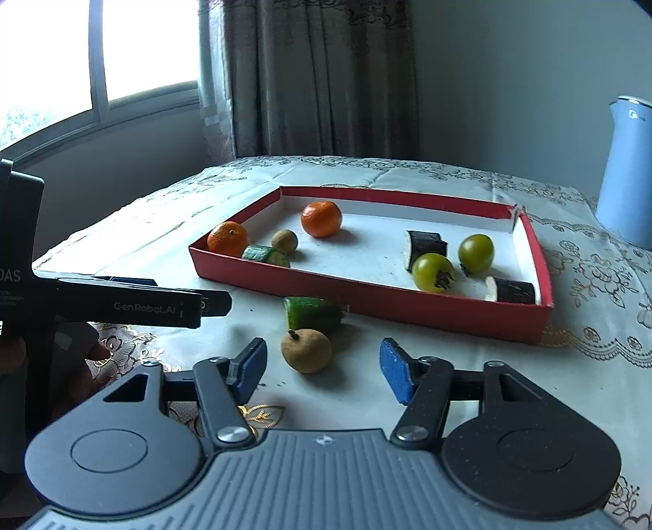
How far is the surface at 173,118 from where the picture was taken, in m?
0.843 metres
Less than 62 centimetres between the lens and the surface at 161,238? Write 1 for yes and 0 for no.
1
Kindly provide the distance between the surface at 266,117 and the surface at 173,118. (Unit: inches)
13.1 inches
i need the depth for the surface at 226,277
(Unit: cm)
27.1 centimetres
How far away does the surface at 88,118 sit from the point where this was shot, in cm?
68.2 centimetres
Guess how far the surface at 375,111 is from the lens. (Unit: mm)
1158 millimetres
